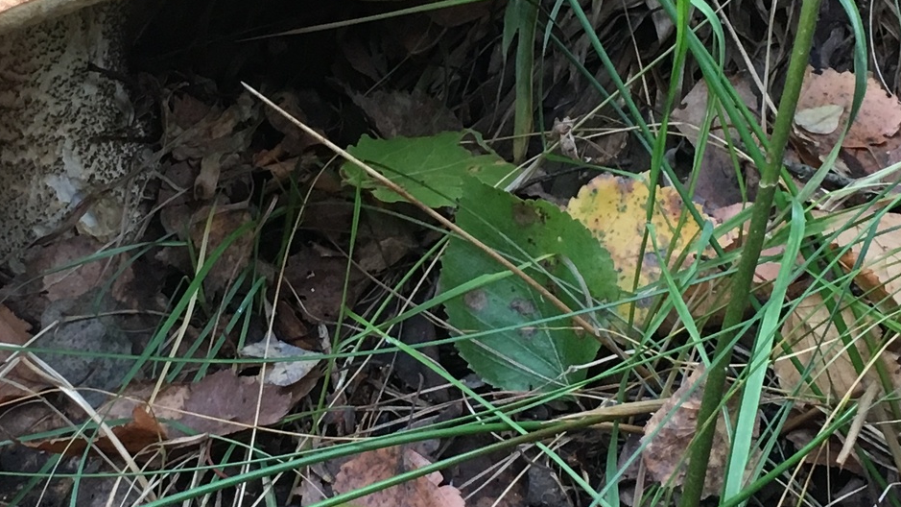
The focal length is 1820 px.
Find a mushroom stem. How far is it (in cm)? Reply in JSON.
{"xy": [49, 132], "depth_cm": 43.6}
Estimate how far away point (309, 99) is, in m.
0.47
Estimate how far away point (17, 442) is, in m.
0.42
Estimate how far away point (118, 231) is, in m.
0.45
